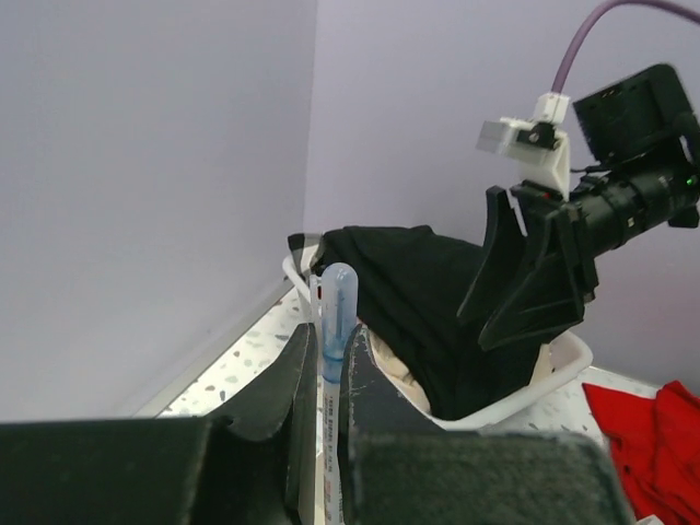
The spot at pixel (346, 194) — depth? No need to be exact. Don't use digits.
=> seven hundred forty-three millimetres
Which is the closer of the two, the spot at pixel (106, 201) or the spot at pixel (684, 348)?
=> the spot at pixel (106, 201)
Need depth of the spot at pixel (625, 286) from the camera. No need to be exact. Don't use digits.
=> six hundred thirty-eight millimetres
Estimate how far from the lens the spot at pixel (186, 90) is. No need to be exact. Don't use digits.
=> four hundred thirty-seven millimetres
From this vantage point, how far off is the spot at pixel (492, 53)? No need to be exact. Don't use digits.
=> five hundred seventy-nine millimetres
Determine the distance from the spot at pixel (684, 348) to the spot at pixel (186, 90). No need to be exact. Don't use digits.
=> seven hundred seventy millimetres
From the camera, how far is the spot at pixel (139, 56)? No need to be exact. Don't use digits.
=> three hundred seventy-four millimetres
distance the spot at pixel (625, 286) and the spot at pixel (346, 194)
No need to be exact. Don't use digits.
=> four hundred sixty-three millimetres
